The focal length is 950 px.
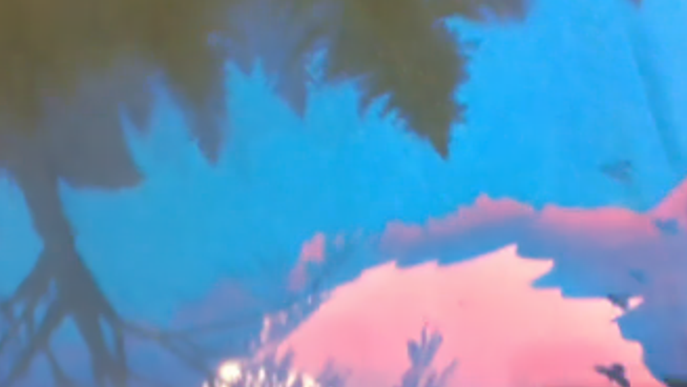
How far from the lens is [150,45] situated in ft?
1.23

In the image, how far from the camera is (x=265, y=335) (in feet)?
1.21

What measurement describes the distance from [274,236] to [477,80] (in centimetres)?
9.8

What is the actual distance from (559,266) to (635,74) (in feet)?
0.25

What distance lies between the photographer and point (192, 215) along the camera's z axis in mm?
374

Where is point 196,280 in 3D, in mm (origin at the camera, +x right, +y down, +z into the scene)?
(-58, 34, 374)

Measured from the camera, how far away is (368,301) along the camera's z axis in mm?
362

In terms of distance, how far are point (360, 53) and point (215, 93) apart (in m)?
0.06

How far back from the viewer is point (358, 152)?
14.31 inches

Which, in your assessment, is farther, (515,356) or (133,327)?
(133,327)

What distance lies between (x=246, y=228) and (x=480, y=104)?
10.2 cm

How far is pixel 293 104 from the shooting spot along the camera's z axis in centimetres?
36.8

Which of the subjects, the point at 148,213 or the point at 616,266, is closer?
the point at 616,266

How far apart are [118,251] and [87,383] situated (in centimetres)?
5.5

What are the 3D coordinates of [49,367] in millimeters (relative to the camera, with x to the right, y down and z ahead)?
(-118, 70, 383)

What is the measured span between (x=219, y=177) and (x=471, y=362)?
0.395 feet

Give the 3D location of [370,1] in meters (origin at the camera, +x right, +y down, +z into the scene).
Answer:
(0.010, -0.073, 0.362)

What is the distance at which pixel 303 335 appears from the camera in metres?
0.37

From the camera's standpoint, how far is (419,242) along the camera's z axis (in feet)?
1.18

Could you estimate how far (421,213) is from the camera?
35.9cm

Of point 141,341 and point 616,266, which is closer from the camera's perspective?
point 616,266
